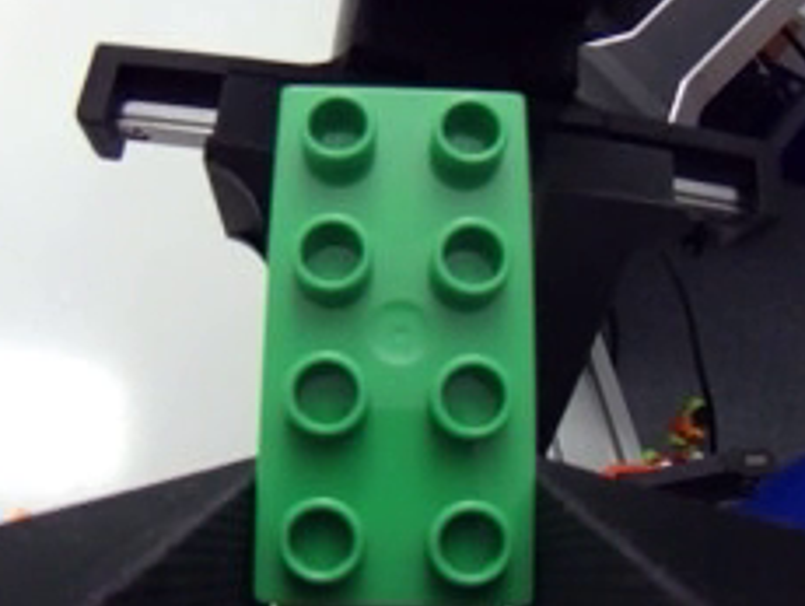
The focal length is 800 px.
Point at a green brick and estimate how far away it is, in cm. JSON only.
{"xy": [397, 387], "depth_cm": 9.1}
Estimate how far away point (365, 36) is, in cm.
15.3
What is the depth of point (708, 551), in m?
0.057
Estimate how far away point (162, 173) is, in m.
0.471
